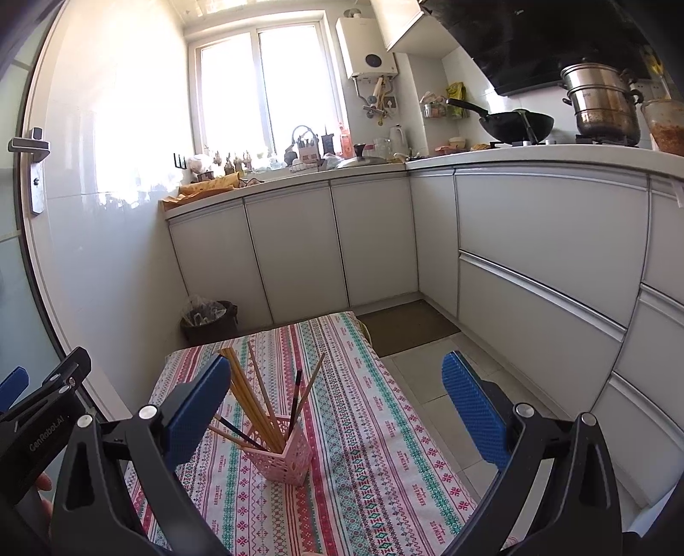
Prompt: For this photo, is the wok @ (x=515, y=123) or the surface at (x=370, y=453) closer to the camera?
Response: the surface at (x=370, y=453)

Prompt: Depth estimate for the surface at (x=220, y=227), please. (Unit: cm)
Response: ~111.1 cm

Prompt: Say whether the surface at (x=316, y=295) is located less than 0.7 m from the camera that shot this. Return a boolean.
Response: false

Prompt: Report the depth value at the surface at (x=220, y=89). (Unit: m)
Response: ~1.398 m

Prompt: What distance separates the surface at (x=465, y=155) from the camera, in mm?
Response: ~725 mm

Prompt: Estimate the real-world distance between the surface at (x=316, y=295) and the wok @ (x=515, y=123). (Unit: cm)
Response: ~116.8 cm

